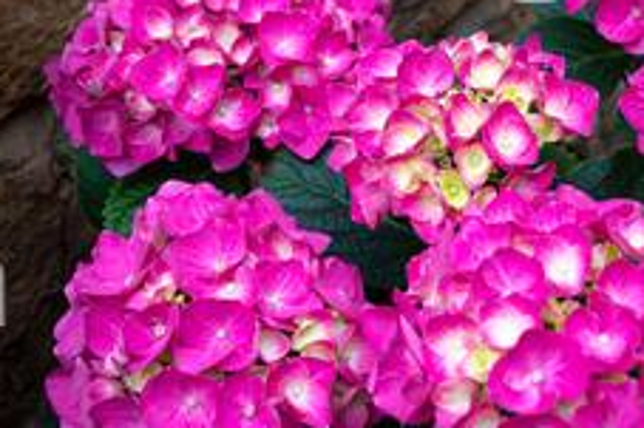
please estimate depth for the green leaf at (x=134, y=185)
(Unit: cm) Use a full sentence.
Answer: The camera sees the green leaf at (x=134, y=185) at a depth of 116.6 centimeters.
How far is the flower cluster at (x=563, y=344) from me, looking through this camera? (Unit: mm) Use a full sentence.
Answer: In this image, the depth of the flower cluster at (x=563, y=344) is roughly 949 millimeters.
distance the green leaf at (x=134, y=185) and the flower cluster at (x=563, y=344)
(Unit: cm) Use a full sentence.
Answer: The green leaf at (x=134, y=185) and the flower cluster at (x=563, y=344) sit about 29.2 centimeters from each other.
